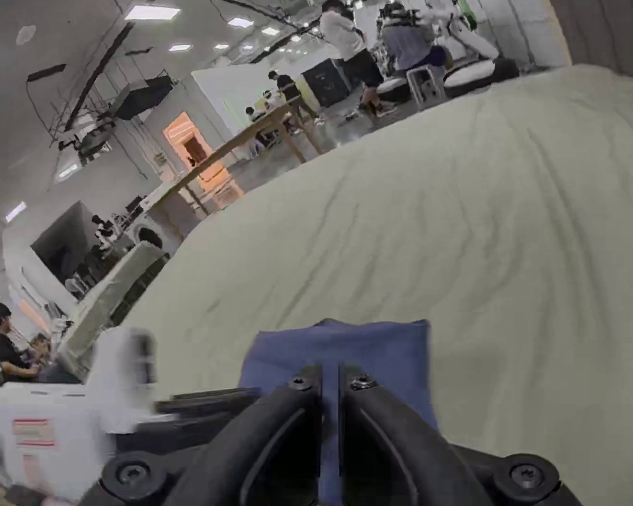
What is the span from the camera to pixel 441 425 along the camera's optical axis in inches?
7.00

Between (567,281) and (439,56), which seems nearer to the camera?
(567,281)

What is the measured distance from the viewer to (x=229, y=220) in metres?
1.112

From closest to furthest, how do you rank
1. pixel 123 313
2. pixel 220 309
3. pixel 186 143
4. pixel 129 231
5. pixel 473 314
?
1. pixel 473 314
2. pixel 220 309
3. pixel 123 313
4. pixel 129 231
5. pixel 186 143

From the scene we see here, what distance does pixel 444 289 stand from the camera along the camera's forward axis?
280 mm

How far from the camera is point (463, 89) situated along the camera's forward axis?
179.4cm

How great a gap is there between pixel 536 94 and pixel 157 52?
29.628ft

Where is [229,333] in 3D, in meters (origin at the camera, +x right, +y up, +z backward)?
(-0.153, -0.140, -0.449)

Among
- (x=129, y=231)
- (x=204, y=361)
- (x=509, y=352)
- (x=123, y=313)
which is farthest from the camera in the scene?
(x=129, y=231)

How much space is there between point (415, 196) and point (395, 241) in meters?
0.122

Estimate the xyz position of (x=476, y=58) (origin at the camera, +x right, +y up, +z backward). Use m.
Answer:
(1.446, 1.797, -1.775)

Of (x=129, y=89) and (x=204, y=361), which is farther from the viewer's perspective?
(x=129, y=89)

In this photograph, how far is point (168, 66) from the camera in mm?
5879

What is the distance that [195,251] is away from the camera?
1.060 m

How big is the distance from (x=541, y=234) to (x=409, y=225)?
19.9cm

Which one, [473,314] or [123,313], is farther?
[123,313]

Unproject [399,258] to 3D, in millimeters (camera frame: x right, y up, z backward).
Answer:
(113, -7, -362)

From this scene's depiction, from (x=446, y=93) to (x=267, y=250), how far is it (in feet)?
7.888

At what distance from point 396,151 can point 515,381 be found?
64.7 centimetres

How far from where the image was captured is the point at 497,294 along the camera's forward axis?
0.768ft

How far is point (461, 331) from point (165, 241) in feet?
9.853

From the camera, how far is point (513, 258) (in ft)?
0.822

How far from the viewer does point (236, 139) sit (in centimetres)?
188.0
